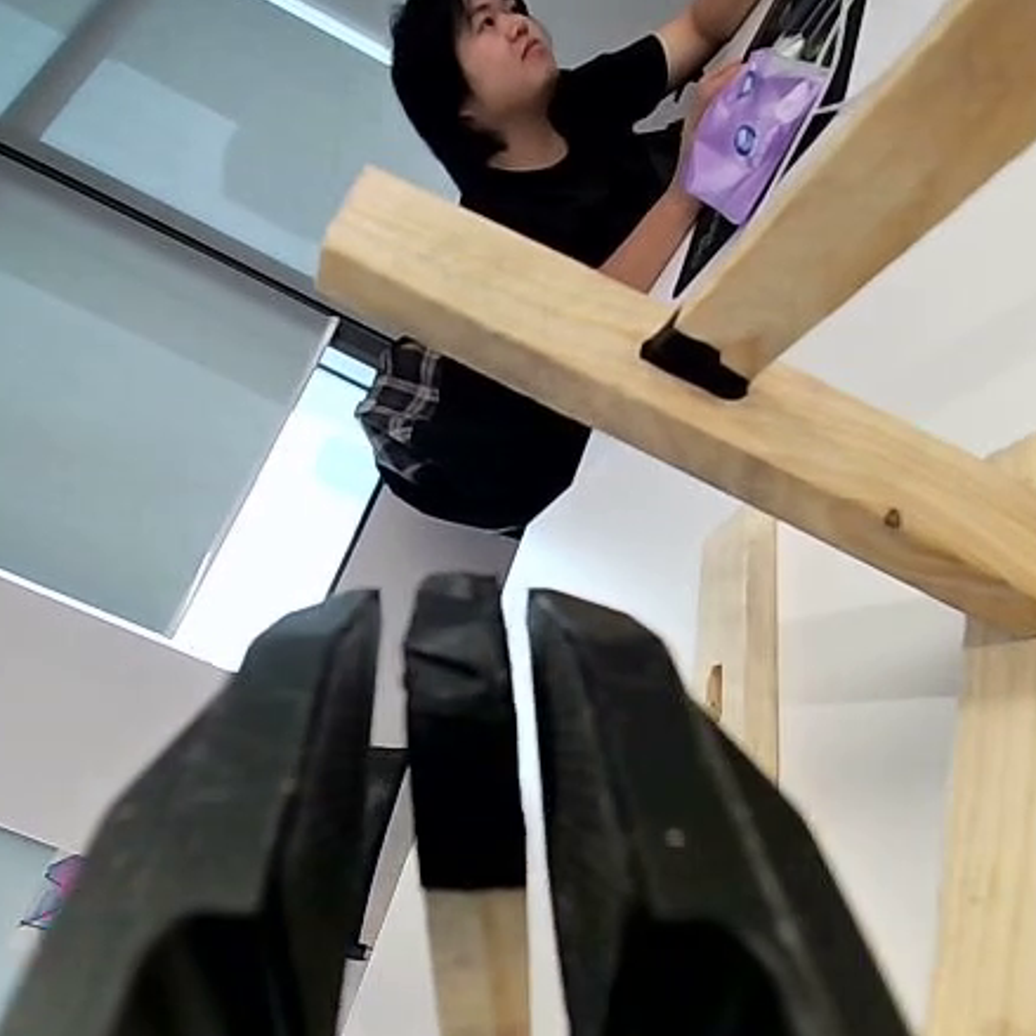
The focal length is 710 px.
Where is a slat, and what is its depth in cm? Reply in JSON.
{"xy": [1011, 57], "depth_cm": 10.8}
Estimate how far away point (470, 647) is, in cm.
8.5
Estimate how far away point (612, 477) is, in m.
0.668
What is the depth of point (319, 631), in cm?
8.1
